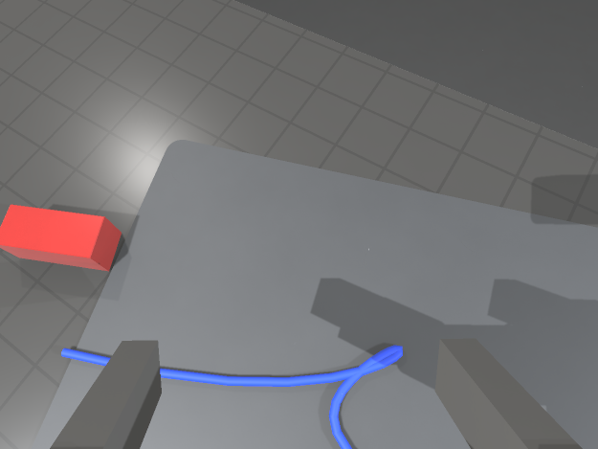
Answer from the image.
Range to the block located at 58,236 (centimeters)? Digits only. 27.4
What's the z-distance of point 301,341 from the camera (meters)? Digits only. 0.273
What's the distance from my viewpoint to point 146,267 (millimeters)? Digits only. 294
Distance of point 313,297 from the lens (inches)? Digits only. 11.2
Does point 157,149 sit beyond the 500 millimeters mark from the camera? nope
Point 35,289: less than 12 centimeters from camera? nope
